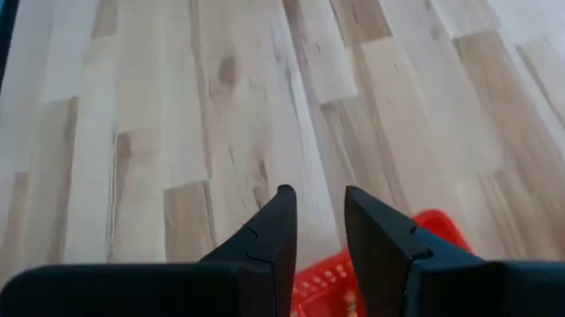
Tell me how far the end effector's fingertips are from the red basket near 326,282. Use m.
Approx. 0.114 m
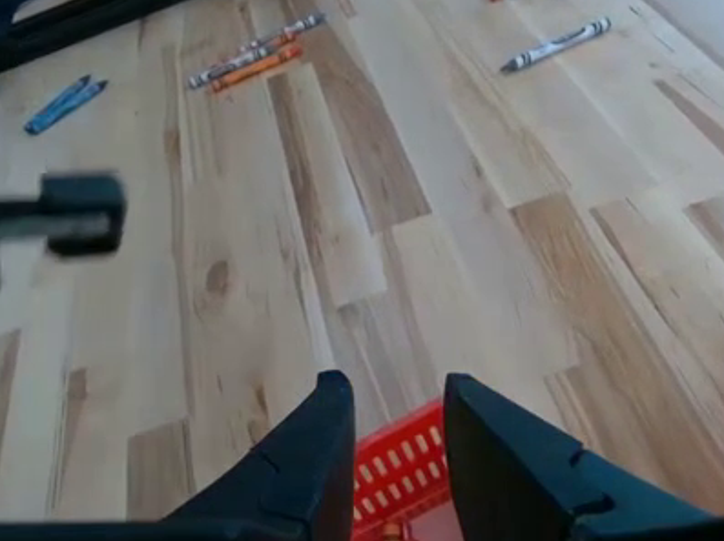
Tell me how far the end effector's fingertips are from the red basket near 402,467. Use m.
Approx. 0.165 m
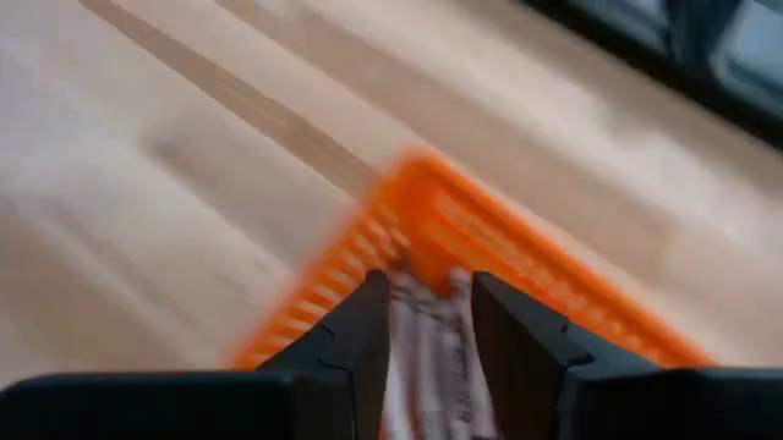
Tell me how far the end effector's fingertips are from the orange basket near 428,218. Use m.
Approx. 0.053 m
